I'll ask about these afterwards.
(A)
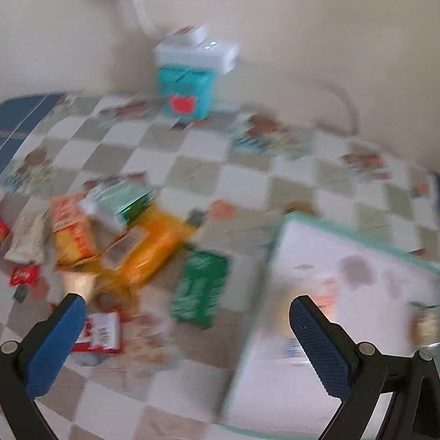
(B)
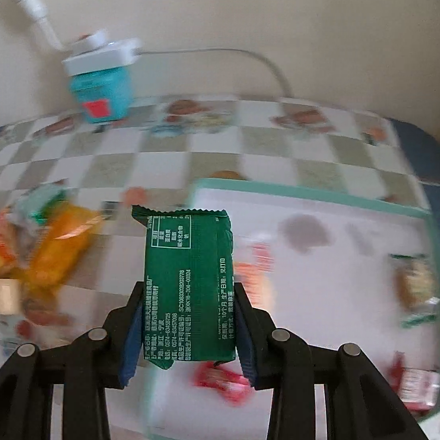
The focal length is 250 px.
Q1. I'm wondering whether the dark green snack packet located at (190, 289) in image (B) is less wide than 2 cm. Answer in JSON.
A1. {"value": false}

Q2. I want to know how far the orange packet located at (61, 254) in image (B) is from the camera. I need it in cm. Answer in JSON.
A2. {"value_cm": 20.9}

